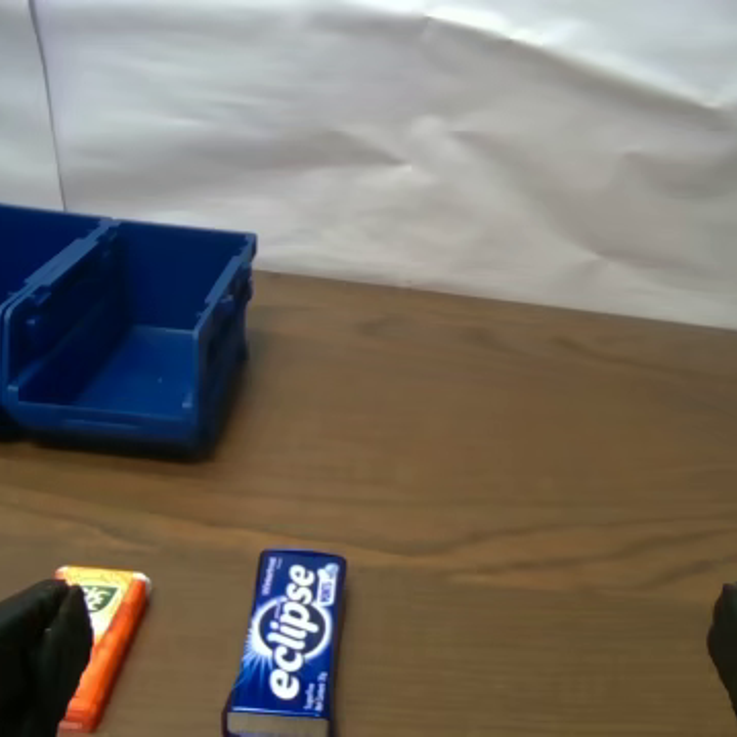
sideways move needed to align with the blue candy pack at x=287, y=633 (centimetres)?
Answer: For the blue candy pack at x=287, y=633: 4.9 centimetres left.
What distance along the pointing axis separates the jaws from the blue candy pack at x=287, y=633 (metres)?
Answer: 0.105 metres along the approach axis.
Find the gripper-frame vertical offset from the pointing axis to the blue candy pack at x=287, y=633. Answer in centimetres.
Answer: The gripper's vertical error to the blue candy pack at x=287, y=633, expressed in its own frame, is 13.6 centimetres down.
